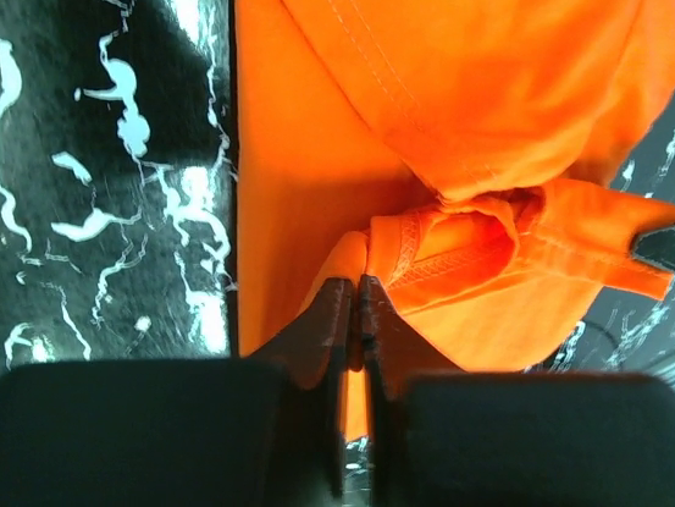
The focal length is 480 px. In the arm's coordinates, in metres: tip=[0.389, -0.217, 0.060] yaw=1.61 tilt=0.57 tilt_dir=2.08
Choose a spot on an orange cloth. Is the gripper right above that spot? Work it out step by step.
Orange cloth: pixel (452, 86)
Where the gripper would land: (332, 253)
Offset right in the picture ≈ 0.052 m
Offset up in the picture ≈ 0.046 m
Picture right, in the arm's axes = (cos(yaw), sin(yaw)) = (cos(1.61), sin(1.61)) = (-0.039, 0.999)
Picture up, in the arm's axes = (-sin(yaw), cos(yaw)) = (-0.999, -0.039)
Move = offset right × picture right + offset up × picture up = 0.052 × (-0.039, 0.999) + 0.046 × (-0.999, -0.039) = (-0.048, 0.050) m
Target = tip + move = (0.389, -0.217) + (-0.048, 0.050) = (0.341, -0.167) m
Distance to move = √((-0.048)² + 0.050²) = 0.069 m
Lined up (within 0.02 m)? 0.069 ≥ 0.02, so no
